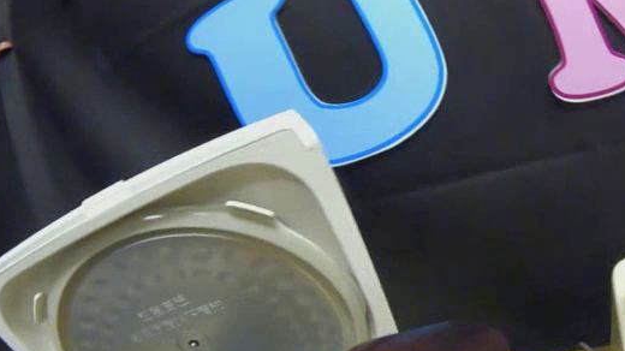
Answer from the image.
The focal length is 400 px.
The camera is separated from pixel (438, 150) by 425 mm.
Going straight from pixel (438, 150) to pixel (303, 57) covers 206 mm.
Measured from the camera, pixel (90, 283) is 186 mm away.
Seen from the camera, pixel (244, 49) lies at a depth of 471 mm.
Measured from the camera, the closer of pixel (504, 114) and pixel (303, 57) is pixel (504, 114).
